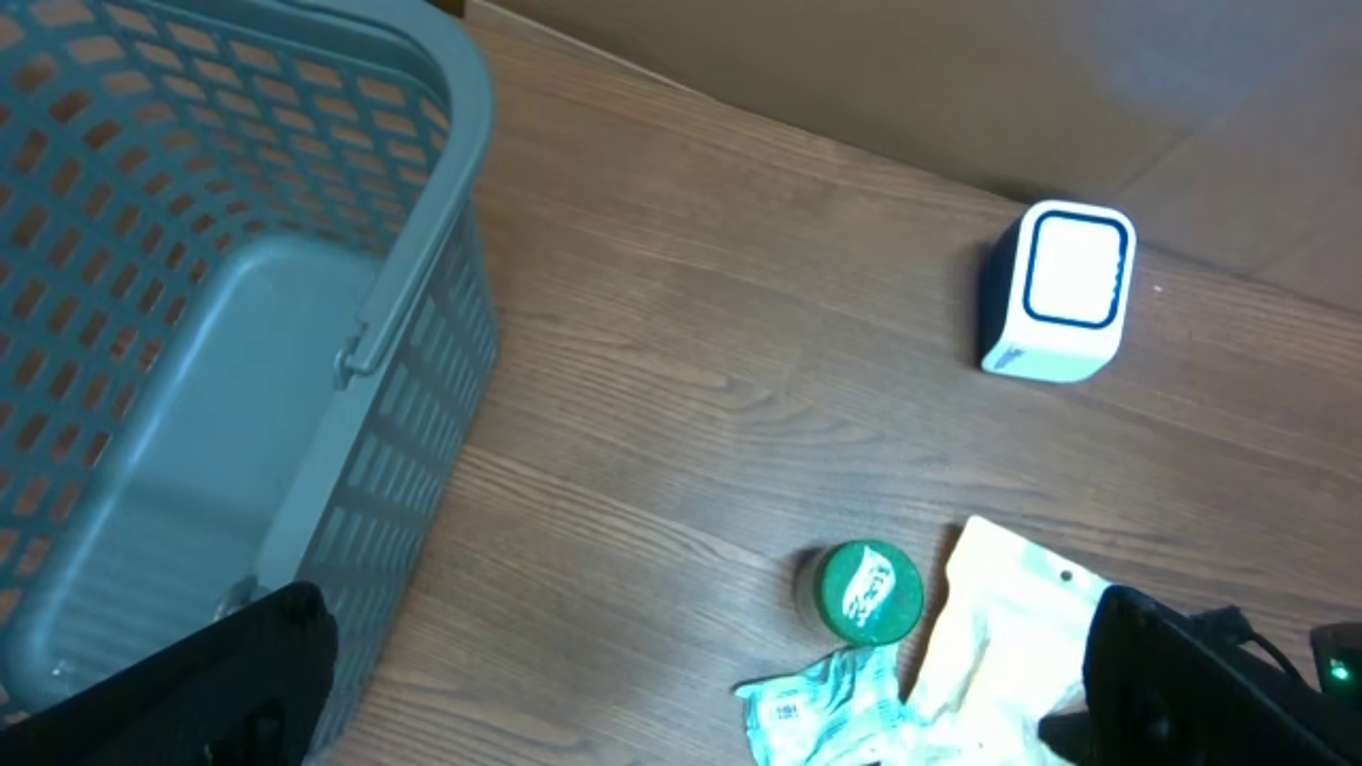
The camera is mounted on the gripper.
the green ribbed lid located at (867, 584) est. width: 7 cm
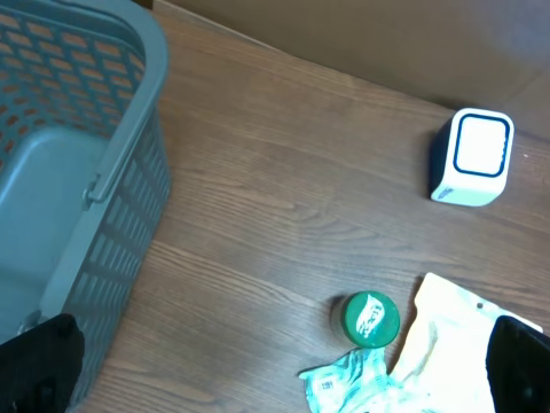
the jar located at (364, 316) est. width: 6 cm
